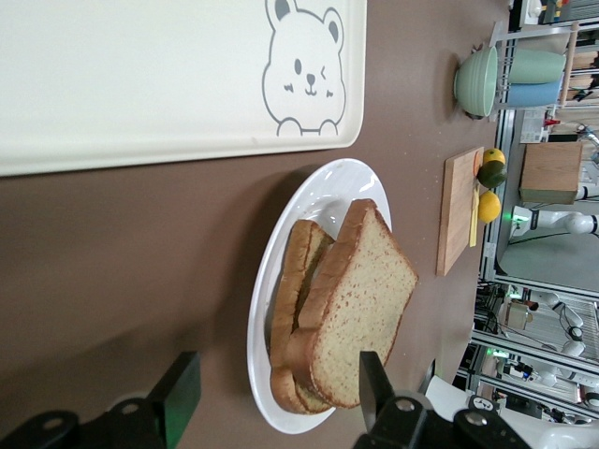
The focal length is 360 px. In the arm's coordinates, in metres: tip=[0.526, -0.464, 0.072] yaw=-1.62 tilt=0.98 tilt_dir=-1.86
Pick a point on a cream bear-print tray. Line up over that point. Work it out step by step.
Cream bear-print tray: at (113, 83)
Where the gripper would land: (175, 319)
Error right in the image ~ -0.015 m
Error up in the image ~ 0.124 m
Image right, in the arm's axes = (cos(yaw), sin(yaw)) = (cos(-1.62), sin(-1.62)) = (-0.049, -0.999)
Image up, in the arm's axes = (-sin(yaw), cos(yaw)) = (0.999, -0.049)
Move = error right * image right + error up * image up = -0.015 * (-0.049, -0.999) + 0.124 * (0.999, -0.049) = (0.125, 0.009) m
Goal = tip + move = (0.526, -0.464) + (0.125, 0.009) = (0.651, -0.455) m
Distance to move = sqrt(0.125**2 + 0.009**2) = 0.125 m
Already lined up (within 0.02 m)? 0.125 >= 0.02, so no
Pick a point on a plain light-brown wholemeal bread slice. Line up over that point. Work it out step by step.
Plain light-brown wholemeal bread slice: at (365, 282)
Where the gripper would land: (175, 319)
Error right in the image ~ 0.124 m
Error up in the image ~ -0.012 m, ignoring height (the point only appears above the landing spot because of the viewpoint)
Image right, in the arm's axes = (cos(yaw), sin(yaw)) = (cos(-1.62), sin(-1.62)) = (-0.049, -0.999)
Image up, in the arm's axes = (-sin(yaw), cos(yaw)) = (0.999, -0.049)
Move = error right * image right + error up * image up = 0.124 * (-0.049, -0.999) + (-0.012) * (0.999, -0.049) = (-0.018, -0.123) m
Goal = tip + move = (0.526, -0.464) + (-0.018, -0.123) = (0.508, -0.587) m
Distance to move = sqrt((-0.018)**2 + (-0.123)**2) = 0.124 m
Already lined up (within 0.02 m)? 0.124 >= 0.02, so no
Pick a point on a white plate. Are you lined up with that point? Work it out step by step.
White plate: at (323, 198)
Where the gripper would land: (175, 319)
Error right in the image ~ 0.135 m
Error up in the image ~ 0.046 m
Image right, in the arm's axes = (cos(yaw), sin(yaw)) = (cos(-1.62), sin(-1.62)) = (-0.049, -0.999)
Image up, in the arm's axes = (-sin(yaw), cos(yaw)) = (0.999, -0.049)
Move = error right * image right + error up * image up = 0.135 * (-0.049, -0.999) + 0.046 * (0.999, -0.049) = (0.039, -0.137) m
Goal = tip + move = (0.526, -0.464) + (0.039, -0.137) = (0.565, -0.601) m
Distance to move = sqrt(0.039**2 + (-0.137)**2) = 0.142 m
Lined up (within 0.02 m)? 0.142 >= 0.02, so no
